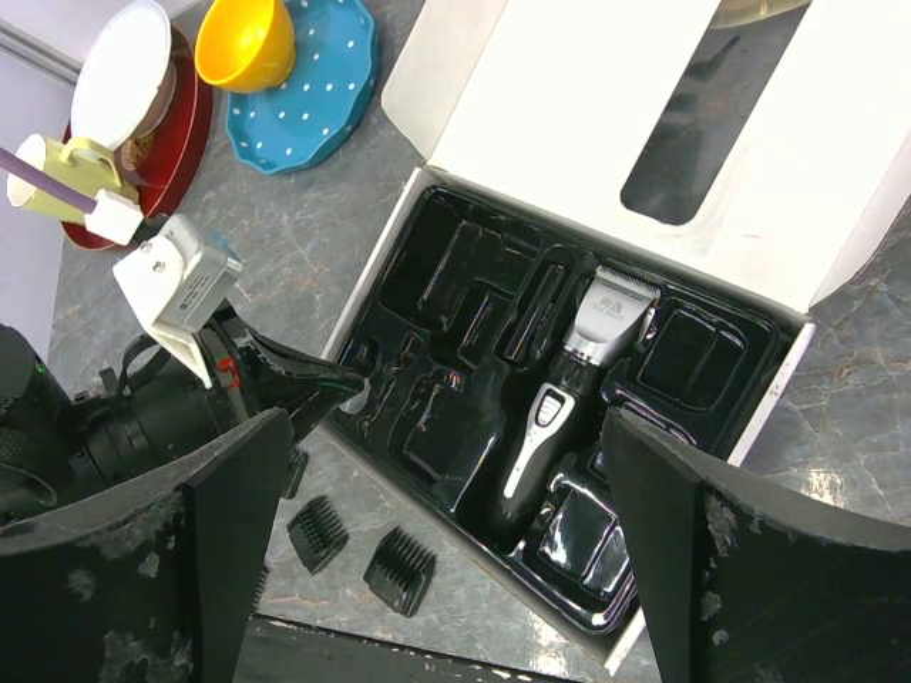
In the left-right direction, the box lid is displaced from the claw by 2 inches right.
